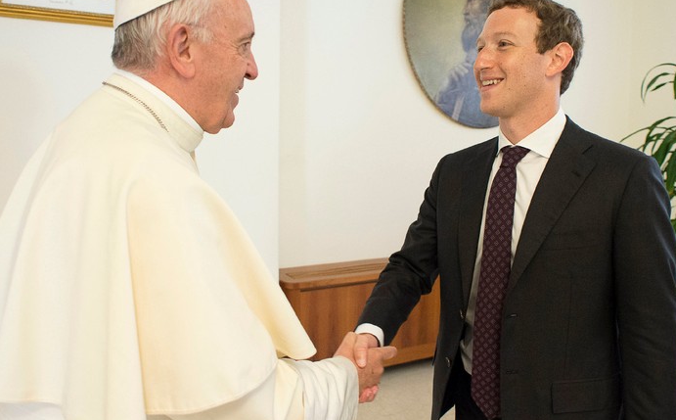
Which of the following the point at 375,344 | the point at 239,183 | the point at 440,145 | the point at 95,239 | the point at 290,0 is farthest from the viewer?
the point at 440,145

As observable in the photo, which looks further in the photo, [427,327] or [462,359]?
[427,327]

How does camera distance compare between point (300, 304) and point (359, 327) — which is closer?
point (359, 327)

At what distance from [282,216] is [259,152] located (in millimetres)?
828

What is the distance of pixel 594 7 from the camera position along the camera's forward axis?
5141 mm

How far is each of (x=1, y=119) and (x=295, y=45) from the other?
6.23 feet

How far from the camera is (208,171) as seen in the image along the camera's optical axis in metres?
2.92

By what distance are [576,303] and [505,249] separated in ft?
0.73

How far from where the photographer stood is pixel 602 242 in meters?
1.38

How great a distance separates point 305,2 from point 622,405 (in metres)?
3.14

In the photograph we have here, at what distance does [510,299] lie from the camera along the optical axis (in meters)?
1.43

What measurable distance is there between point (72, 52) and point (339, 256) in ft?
7.31

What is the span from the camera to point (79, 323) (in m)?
0.96

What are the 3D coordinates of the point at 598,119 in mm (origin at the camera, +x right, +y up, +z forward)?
(2507, 867, 5320)

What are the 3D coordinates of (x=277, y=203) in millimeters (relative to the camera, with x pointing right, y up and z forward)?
(-345, 39, 3115)

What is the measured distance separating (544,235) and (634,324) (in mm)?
299

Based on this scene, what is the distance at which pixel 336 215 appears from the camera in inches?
158

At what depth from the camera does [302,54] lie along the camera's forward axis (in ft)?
12.3

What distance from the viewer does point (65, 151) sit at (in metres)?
1.03

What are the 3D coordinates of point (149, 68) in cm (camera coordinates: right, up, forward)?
(-42, 31, 120)

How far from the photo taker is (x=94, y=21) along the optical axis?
260 cm

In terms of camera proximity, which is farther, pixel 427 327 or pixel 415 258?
pixel 427 327

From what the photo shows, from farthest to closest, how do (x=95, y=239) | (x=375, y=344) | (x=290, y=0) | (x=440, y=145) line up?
(x=440, y=145), (x=290, y=0), (x=375, y=344), (x=95, y=239)
